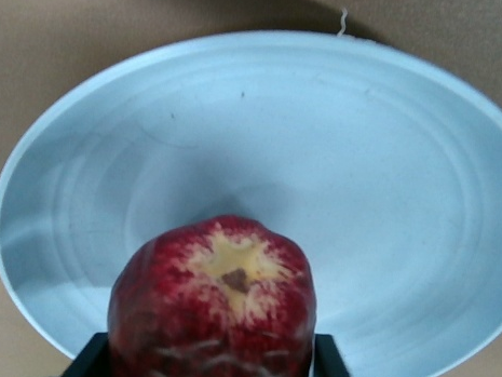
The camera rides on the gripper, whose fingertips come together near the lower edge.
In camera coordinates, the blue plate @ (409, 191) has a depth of 15.1 cm.
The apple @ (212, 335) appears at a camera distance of 11.1 cm.
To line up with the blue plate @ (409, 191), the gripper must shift right.
